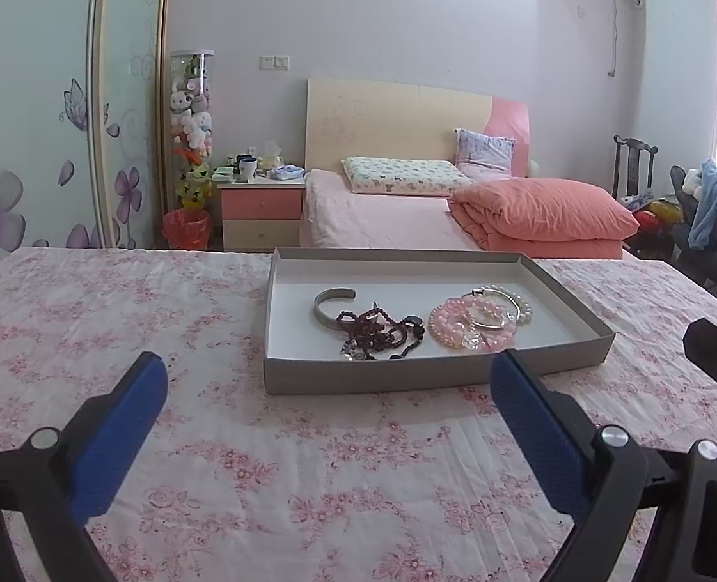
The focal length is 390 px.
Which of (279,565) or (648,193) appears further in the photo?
(648,193)

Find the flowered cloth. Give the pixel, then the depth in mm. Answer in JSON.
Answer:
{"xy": [204, 469], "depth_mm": 215}

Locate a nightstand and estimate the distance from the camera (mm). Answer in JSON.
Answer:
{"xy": [261, 214], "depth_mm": 2005}

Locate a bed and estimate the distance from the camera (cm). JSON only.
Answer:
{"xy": [396, 214], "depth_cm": 167.4}

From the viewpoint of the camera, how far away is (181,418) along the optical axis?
0.816ft

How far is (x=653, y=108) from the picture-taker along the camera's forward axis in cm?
216.7

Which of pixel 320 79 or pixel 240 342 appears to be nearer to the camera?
pixel 240 342

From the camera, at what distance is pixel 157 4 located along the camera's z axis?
1.538m

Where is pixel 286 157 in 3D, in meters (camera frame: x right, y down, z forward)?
(-0.424, -0.794, 2.225)

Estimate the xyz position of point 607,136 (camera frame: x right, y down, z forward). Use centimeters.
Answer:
(204.5, -116.7, 252.6)

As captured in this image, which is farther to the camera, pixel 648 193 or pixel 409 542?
pixel 648 193

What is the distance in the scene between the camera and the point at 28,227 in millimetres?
856

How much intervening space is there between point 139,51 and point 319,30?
103.2cm

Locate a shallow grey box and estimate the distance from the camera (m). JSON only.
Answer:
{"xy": [396, 374], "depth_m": 0.289}

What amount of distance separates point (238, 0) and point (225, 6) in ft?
0.264

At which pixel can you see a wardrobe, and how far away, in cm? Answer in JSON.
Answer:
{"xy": [31, 54], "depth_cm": 69.1}

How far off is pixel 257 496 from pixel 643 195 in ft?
9.187

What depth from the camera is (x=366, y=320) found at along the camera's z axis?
360mm

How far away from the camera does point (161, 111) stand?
75.60 inches

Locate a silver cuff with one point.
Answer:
(332, 306)

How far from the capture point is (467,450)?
0.825 feet

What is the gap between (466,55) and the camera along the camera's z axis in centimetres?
209.6

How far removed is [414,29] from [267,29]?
886 millimetres
